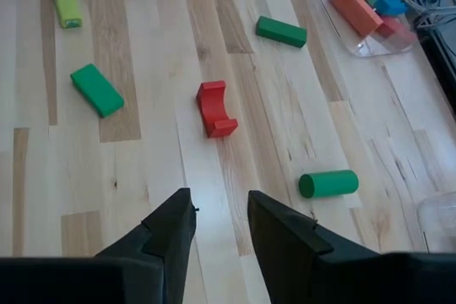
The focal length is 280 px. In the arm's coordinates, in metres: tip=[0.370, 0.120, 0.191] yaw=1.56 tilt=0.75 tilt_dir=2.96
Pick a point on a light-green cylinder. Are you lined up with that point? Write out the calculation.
Light-green cylinder: pixel (334, 182)
Going straight down, the gripper lands at: (176, 238)
Error right in the picture ≈ 0.178 m
Error up in the picture ≈ 0.062 m
Picture right, in the arm's axes = (cos(yaw), sin(yaw)) = (cos(1.56), sin(1.56)) = (0.011, 1.000)
Picture up, in the arm's axes = (-sin(yaw), cos(yaw)) = (-1.000, 0.011)
Move = error right · picture right + error up · picture up = 0.178 · (0.011, 1.000) + 0.062 · (-1.000, 0.011) = (-0.060, 0.179) m
Goal = tip + move = (0.370, 0.120) + (-0.060, 0.179) = (0.310, 0.299) m
Distance to move = √((-0.060)² + 0.179²) = 0.189 m
Lined up (within 0.02 m)? 0.189 ≥ 0.02, so no
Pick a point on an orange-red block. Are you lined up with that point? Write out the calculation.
Orange-red block: pixel (219, 126)
Going straight down, the gripper lands at: (176, 238)
Error right in the picture ≈ 0.042 m
Error up in the picture ≈ 0.118 m
Picture right, in the arm's axes = (cos(yaw), sin(yaw)) = (cos(1.56), sin(1.56)) = (0.011, 1.000)
Picture up, in the arm's axes = (-sin(yaw), cos(yaw)) = (-1.000, 0.011)
Move = error right · picture right + error up · picture up = 0.042 · (0.011, 1.000) + 0.118 · (-1.000, 0.011) = (-0.118, 0.043) m
Goal = tip + move = (0.370, 0.120) + (-0.118, 0.043) = (0.252, 0.163) m
Distance to move = √((-0.118)² + 0.043²) = 0.126 m
Lined up (within 0.02 m)? 0.126 ≥ 0.02, so no
